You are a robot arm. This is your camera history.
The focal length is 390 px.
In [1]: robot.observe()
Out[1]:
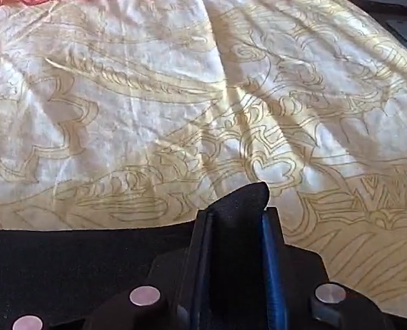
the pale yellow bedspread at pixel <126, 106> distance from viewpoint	8 in
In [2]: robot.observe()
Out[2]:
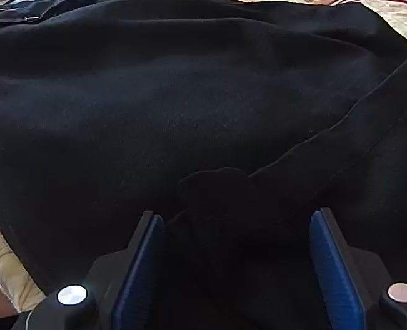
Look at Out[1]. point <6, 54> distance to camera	9 in
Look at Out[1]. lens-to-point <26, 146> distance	7 in
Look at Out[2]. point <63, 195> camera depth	5 in
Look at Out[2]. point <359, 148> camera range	6 in
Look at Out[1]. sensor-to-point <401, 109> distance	9 in
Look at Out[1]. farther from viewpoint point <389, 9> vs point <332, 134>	point <389, 9>
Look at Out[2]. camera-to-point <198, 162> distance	6 in
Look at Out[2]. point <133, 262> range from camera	4 in
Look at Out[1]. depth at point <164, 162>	7 in
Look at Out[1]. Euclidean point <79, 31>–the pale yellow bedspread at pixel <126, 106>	4 in
